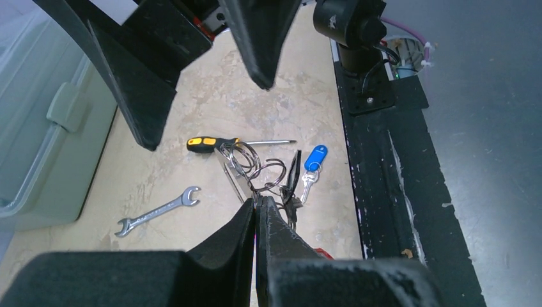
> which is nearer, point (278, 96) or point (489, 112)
Point (489, 112)
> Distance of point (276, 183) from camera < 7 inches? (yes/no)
No
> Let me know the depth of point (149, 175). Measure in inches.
20.7 inches
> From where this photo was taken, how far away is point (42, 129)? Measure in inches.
19.5 inches
